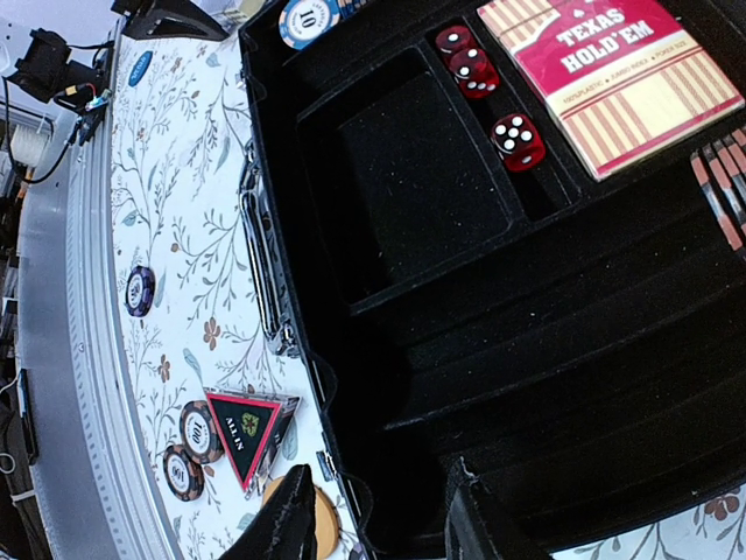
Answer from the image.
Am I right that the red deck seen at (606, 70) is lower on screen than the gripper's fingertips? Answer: No
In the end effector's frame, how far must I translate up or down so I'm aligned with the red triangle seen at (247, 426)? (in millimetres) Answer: Down: 60 millimetres
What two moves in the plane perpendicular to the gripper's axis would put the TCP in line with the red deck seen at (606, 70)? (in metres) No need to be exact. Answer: Right: 0.08 metres, up: 0.11 metres
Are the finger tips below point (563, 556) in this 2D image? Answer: No
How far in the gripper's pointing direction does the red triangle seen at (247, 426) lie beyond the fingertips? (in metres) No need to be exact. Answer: 0.07 metres
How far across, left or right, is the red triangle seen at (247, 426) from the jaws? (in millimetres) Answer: Left: 66 millimetres
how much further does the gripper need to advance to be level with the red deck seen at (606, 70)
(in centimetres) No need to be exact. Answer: 6 centimetres
